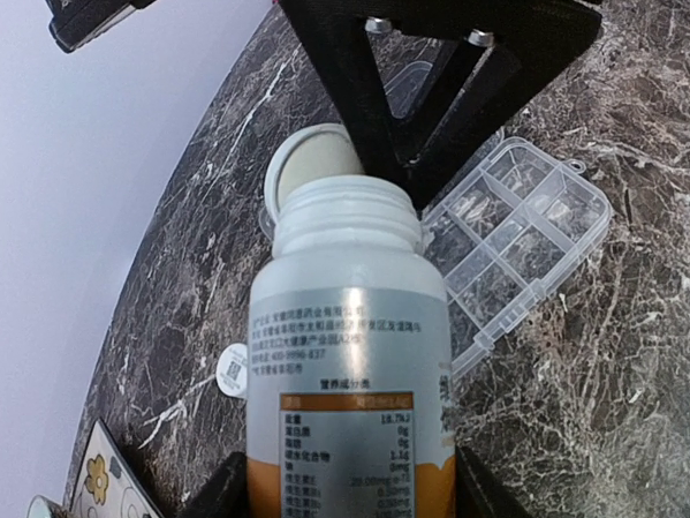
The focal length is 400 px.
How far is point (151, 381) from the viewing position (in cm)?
30.6

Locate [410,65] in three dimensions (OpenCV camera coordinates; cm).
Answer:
(4.9, -14.4, 26.8)

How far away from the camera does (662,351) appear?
0.373 ft

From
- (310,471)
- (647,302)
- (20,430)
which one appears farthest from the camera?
(20,430)

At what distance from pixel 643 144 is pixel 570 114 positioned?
0.044 metres

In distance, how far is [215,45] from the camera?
520 mm

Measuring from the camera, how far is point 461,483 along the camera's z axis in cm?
7.2

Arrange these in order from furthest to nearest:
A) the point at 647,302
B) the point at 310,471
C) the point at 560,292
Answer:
the point at 560,292 > the point at 647,302 > the point at 310,471

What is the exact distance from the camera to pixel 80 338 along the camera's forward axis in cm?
40.6

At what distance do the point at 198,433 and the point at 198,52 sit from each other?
20.05 inches

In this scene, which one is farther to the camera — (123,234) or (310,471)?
(123,234)

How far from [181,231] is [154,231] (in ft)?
0.233

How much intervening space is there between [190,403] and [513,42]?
11.29 inches

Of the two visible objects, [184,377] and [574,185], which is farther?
[184,377]

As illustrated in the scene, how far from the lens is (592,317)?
137mm

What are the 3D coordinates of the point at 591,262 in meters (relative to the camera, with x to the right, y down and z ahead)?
(0.105, 0.001, 0.145)

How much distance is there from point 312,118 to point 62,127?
319 mm

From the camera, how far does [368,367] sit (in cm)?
7.0

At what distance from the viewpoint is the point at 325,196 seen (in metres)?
0.090

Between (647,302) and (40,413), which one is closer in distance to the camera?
(647,302)

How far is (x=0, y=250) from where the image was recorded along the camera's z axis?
32.7 cm

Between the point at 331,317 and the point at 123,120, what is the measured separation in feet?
1.615

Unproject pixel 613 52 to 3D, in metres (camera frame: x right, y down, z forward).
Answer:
(0.156, -0.120, 0.171)
